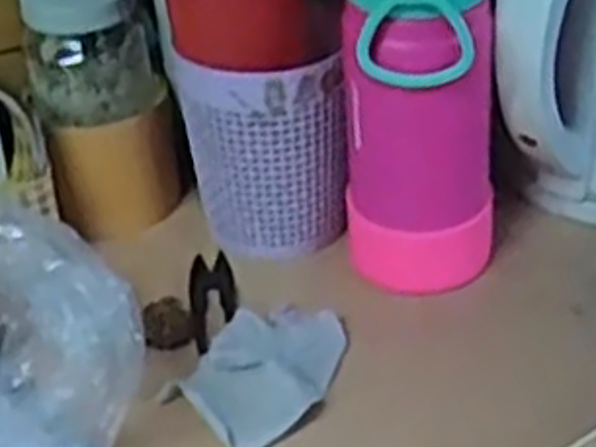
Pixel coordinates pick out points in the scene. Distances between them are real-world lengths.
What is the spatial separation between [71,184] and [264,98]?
0.443 ft

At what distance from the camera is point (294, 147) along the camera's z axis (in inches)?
24.17

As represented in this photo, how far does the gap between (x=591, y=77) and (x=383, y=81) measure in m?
0.128

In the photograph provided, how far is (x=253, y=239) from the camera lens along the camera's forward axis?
649 mm

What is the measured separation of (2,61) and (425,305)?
0.287 metres

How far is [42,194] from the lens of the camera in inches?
24.56

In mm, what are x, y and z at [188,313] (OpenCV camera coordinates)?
(-56, 46, 616)

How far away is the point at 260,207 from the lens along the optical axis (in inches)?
25.06

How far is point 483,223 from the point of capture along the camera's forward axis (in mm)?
626

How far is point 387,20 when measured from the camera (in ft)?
1.776

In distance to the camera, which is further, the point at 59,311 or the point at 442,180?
the point at 442,180

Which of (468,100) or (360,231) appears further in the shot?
(360,231)

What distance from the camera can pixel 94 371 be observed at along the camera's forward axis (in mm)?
523

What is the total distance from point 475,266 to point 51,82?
247 millimetres

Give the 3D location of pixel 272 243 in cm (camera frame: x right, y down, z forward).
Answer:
(-1.4, 1.1, 64.8)

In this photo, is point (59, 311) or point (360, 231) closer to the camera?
point (59, 311)

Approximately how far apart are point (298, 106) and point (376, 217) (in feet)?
0.237

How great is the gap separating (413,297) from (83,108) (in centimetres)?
20.5

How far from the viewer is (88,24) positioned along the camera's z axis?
0.627 meters

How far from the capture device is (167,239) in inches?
26.72

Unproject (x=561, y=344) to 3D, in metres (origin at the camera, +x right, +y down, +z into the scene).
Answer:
(0.135, 0.062, 0.600)
